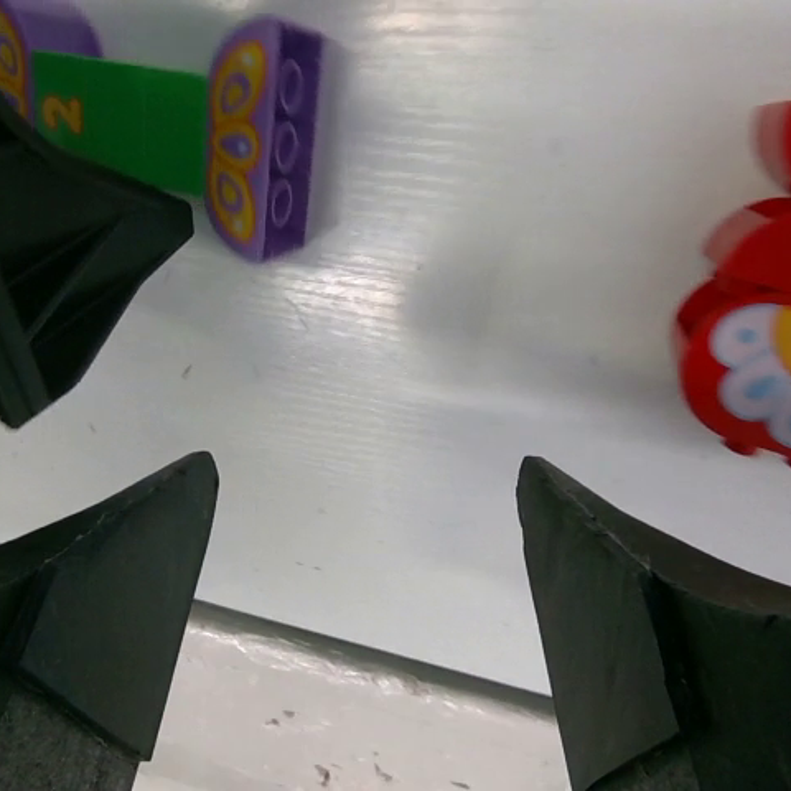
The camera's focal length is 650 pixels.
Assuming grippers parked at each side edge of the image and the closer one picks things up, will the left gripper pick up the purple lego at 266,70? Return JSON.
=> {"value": "yes"}
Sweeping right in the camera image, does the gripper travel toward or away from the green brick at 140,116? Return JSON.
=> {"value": "away from"}
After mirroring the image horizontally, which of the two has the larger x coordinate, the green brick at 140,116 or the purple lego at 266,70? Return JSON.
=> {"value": "the green brick"}
